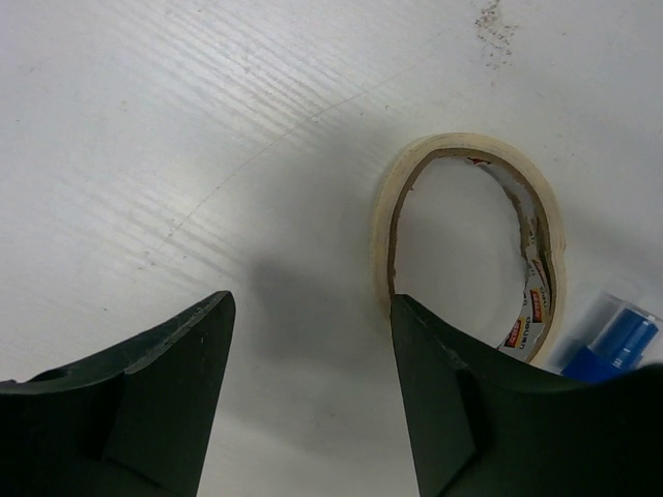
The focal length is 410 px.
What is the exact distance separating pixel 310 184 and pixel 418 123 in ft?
0.154

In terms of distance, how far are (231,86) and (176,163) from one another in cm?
3.5

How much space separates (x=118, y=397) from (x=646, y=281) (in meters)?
0.202

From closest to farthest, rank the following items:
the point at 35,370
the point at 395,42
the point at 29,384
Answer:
the point at 29,384 → the point at 395,42 → the point at 35,370

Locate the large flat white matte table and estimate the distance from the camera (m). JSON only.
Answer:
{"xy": [155, 124], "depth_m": 0.150}

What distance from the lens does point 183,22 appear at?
14.2 centimetres

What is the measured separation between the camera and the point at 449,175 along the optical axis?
0.158m

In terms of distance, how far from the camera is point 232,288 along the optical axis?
0.167 meters

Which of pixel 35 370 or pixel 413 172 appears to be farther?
pixel 35 370

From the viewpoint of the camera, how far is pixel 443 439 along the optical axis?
3.38 inches

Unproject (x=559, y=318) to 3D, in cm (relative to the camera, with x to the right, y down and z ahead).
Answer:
(9.6, 2.6, 16.5)

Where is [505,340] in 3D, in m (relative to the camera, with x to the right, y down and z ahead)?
(0.077, 0.037, 0.176)

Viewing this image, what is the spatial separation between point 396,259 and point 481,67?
3.10 inches

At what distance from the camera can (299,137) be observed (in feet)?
0.502

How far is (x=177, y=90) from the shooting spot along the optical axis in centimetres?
14.8

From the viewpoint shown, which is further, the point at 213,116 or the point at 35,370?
the point at 35,370

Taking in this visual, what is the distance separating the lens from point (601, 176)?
160mm

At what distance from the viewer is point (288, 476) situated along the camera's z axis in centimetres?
19.1
